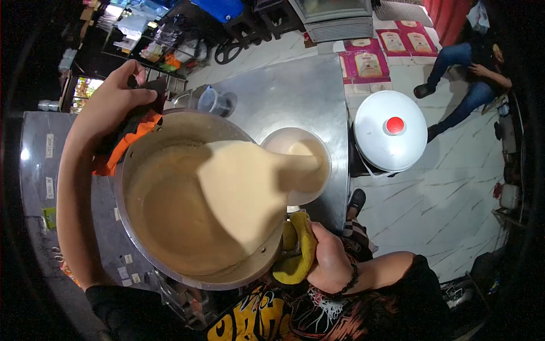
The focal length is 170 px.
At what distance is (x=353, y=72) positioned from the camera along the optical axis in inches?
44.77

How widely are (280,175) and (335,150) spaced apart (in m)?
0.286

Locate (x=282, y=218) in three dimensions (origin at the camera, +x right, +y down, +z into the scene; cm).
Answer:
(2.2, 9.6, 29.4)

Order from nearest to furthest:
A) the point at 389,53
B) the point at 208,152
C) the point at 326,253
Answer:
1. the point at 326,253
2. the point at 208,152
3. the point at 389,53

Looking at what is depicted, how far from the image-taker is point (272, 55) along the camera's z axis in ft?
4.908

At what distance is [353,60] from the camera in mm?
1121

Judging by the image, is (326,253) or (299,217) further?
(299,217)

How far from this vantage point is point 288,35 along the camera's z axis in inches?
55.56

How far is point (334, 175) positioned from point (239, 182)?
1.055ft

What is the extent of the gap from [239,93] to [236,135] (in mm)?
448

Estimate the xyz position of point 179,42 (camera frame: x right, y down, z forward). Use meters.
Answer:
(-1.013, -1.358, 1.405)

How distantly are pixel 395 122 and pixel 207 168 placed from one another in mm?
517

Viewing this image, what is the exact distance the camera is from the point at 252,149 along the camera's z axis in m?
0.325

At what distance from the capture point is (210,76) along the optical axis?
1.739 metres

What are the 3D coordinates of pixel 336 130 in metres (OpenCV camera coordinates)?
(0.212, -0.104, 0.518)

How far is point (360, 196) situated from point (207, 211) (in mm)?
1121

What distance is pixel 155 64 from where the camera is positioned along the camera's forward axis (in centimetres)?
146.3

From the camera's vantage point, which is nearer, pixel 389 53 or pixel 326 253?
pixel 326 253

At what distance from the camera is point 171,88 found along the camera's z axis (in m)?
1.902

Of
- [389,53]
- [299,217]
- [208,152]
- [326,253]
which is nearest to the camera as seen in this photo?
[326,253]

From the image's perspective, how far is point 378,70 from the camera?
1.044 metres

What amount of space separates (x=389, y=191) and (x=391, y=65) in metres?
0.994
